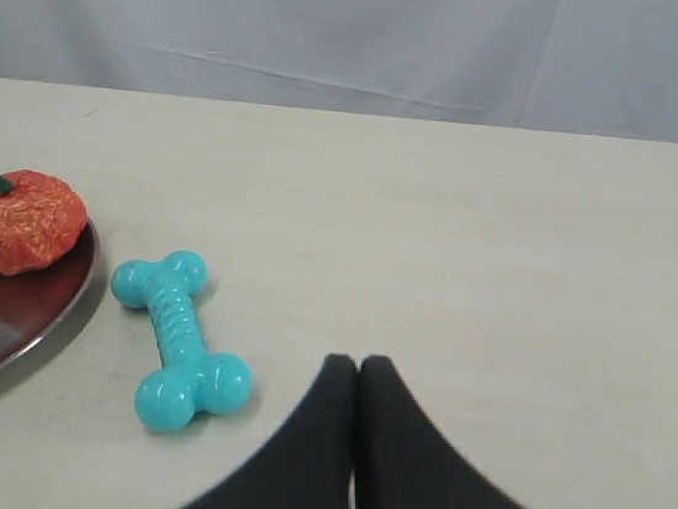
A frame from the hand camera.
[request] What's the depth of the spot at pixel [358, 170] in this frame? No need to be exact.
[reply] 57 centimeters
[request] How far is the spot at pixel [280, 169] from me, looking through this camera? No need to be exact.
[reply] 57 centimeters
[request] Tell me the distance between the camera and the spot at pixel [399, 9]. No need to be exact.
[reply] 89 centimeters
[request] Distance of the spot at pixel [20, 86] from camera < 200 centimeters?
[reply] Yes
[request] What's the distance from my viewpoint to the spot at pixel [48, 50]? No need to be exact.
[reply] 99 centimeters
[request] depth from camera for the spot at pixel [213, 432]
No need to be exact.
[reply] 33 centimeters
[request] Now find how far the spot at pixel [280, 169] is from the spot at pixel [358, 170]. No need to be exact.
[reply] 7 centimeters
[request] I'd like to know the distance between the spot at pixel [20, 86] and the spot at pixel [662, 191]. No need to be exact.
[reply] 70 centimeters
